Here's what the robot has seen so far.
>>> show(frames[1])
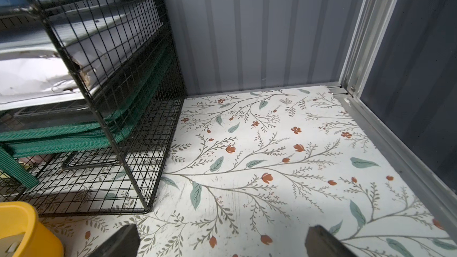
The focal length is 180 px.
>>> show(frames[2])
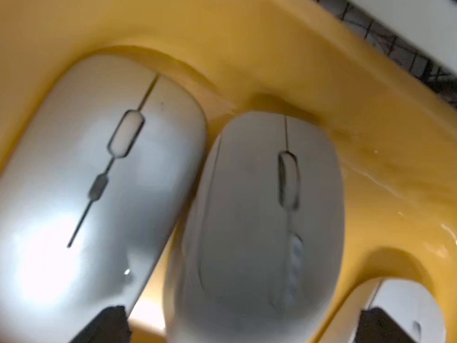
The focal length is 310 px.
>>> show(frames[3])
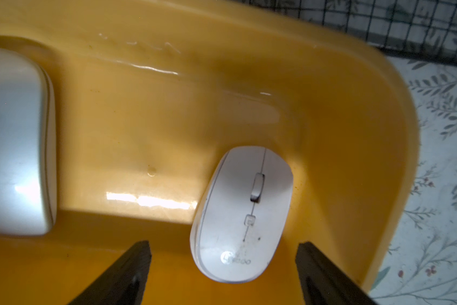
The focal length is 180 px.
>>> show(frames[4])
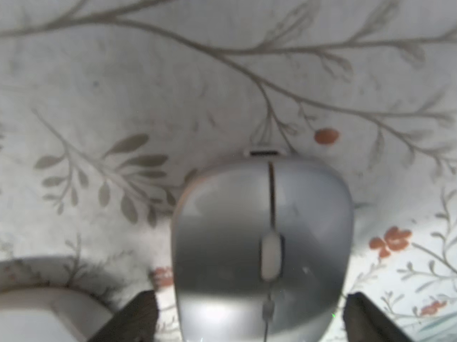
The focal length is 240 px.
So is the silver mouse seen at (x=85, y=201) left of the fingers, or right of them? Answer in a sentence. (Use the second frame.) To line up with the silver mouse seen at (x=85, y=201), the gripper must shift left.
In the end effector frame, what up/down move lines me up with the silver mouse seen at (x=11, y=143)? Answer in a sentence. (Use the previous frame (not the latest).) In the eye-in-hand camera, the up/down gap between the gripper's aim and the silver mouse seen at (x=11, y=143) is 0.047 metres up.
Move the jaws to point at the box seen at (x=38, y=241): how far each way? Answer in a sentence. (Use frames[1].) To face the box seen at (x=38, y=241) head-on, the hand should translate 0.175 metres left and 0.073 metres down.
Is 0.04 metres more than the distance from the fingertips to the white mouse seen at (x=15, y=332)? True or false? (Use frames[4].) False.
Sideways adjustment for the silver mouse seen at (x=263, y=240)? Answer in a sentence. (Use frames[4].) Centering the tool tip on the silver mouse seen at (x=263, y=240) calls for a sideways translation of 0.002 metres right.
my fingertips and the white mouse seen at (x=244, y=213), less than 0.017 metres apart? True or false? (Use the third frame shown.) False.
